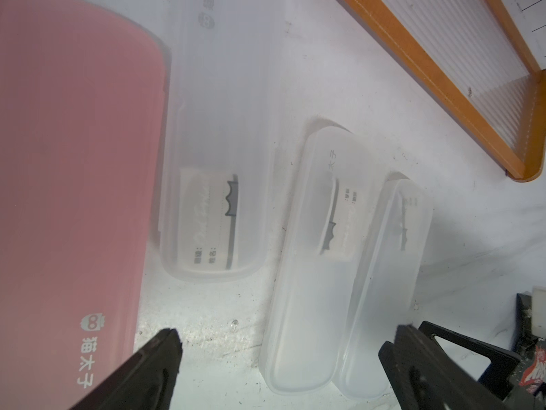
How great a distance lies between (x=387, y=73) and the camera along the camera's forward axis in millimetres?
249

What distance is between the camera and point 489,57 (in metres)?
0.332

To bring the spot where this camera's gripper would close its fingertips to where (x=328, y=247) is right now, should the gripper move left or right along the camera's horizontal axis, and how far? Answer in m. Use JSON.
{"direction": "right", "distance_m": 0.051}

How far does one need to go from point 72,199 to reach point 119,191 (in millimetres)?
22

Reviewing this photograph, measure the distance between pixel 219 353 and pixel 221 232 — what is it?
3.45 inches

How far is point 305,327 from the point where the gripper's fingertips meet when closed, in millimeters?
132

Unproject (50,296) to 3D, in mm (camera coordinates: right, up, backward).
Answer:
(-119, -45, -125)

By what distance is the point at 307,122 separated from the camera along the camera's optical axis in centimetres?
20.6

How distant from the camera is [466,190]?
0.333 m

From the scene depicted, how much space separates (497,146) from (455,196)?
8.8 centimetres

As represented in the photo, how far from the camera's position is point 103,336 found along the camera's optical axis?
13.7 centimetres

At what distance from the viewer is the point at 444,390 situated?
0.231 feet

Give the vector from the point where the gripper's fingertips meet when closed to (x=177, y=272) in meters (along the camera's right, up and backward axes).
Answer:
(-0.069, 0.007, -0.066)

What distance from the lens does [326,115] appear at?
21.5 centimetres

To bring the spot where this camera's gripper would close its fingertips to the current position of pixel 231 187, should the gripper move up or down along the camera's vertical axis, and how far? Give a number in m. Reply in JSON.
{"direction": "up", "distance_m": 0.063}

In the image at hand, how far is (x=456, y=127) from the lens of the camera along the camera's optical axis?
1.025 feet

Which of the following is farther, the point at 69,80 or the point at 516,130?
the point at 516,130

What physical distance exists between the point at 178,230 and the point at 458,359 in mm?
445

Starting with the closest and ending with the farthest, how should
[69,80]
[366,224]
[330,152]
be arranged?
[69,80]
[330,152]
[366,224]

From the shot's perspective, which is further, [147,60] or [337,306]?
[337,306]

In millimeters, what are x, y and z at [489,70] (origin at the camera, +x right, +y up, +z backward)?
(323, 188, -334)

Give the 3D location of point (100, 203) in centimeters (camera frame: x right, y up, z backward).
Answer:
(-9.9, 0.1, -13.4)

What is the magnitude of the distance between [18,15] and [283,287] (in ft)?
0.723

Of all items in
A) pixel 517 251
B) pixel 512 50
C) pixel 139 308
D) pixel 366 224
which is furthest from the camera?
pixel 517 251

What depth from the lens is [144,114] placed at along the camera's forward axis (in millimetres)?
145

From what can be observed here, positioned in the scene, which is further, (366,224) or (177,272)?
(366,224)

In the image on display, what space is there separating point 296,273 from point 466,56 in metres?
0.359
